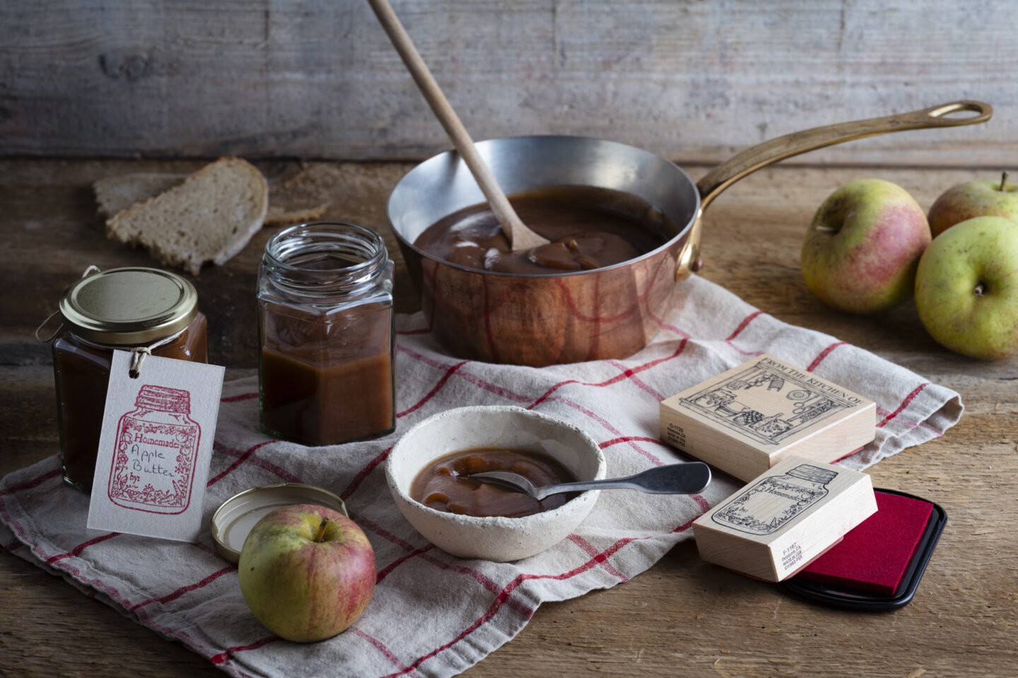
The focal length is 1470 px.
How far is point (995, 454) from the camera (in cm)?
78.3
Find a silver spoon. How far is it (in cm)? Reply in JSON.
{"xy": [638, 482], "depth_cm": 69.3}
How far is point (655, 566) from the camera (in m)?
0.702
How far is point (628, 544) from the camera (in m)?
0.705
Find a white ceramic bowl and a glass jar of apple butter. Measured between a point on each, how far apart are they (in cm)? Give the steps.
White ceramic bowl: pixel (487, 435), depth ≈ 73.5 cm
Glass jar of apple butter: pixel (110, 330), depth ≈ 68.8 cm
Difference in the image plane ≈ 18.3 cm
Depth difference = 73.5 - 68.8 = 4.7 cm
Total distance = sqrt(difference in the image plane^2 + depth difference^2) = sqrt(18.3^2 + 4.7^2) = 18.9 cm
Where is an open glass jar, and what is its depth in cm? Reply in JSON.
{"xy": [326, 335], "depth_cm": 73.6}
